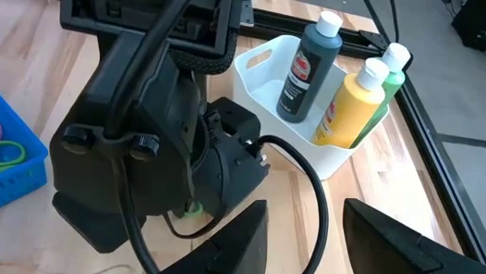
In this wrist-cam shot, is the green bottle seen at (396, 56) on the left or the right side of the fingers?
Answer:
Right
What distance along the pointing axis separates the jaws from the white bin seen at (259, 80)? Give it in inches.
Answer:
15.3 inches
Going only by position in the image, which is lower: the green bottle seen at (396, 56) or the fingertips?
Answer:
The fingertips
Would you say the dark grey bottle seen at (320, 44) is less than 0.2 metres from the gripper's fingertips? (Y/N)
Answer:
N
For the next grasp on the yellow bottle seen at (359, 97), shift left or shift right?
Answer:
Right
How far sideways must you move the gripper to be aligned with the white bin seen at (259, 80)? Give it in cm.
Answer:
Left by 4.8 centimetres
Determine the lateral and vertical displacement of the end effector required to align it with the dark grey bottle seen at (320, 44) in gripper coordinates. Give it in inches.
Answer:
Right by 1.3 inches, then up by 2.5 inches
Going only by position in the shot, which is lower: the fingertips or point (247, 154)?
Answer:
The fingertips
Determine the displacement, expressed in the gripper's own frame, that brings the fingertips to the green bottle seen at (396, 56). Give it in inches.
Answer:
Right by 4.7 inches, then up by 2.0 inches, then forward by 10.6 inches
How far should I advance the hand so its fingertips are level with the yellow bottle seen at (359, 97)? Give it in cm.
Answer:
21.6 centimetres
